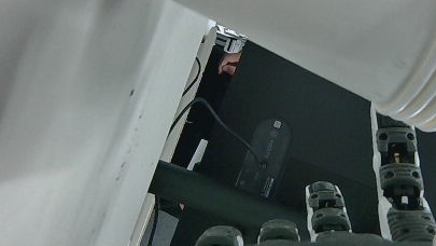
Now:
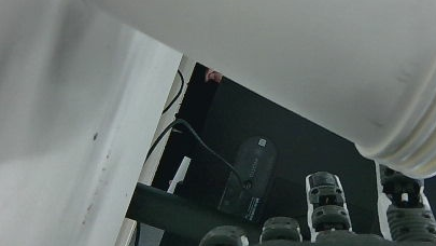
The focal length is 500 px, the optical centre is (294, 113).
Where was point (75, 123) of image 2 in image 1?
[118, 73]
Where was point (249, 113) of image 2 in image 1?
[264, 96]
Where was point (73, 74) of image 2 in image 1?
[119, 24]
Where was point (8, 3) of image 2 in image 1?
out of view
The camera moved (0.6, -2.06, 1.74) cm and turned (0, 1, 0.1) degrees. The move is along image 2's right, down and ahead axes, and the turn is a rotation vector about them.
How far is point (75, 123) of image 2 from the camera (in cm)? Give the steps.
Same point in image 1: (118, 73)
Lens distortion: small
With the camera's turn undone = (118, 73) rotated by (0, -1, -0.1) degrees = (108, 73)
Parallax in y = 73 − 123 = -50 px
Pixels from centre = 73 − 113 = -40 px
Depth = (focal length × move down − pixels from centre × move ahead) / parallax = (500 × (-2.06) − (-40) × 1.74) / (-50) = (-1030 − (-69.6)) / (-50) = -960.4 / (-50) = 19.2 cm
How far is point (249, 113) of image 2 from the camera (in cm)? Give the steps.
Same point in image 1: (264, 96)
Lens distortion: small
With the camera's turn undone = (264, 96) rotated by (0, -1, -0.1) degrees = (255, 96)
Parallax in y = 96 − 113 = -17 px
Pixels from centre = 96 − 113 = -17 px
Depth = (focal length × move down − pixels from centre × move ahead) / parallax = (500 × (-2.06) − (-17) × 1.74) / (-17) = (-1030 − (-29.58)) / (-17) = -1000.42 / (-17) = 58.8 cm
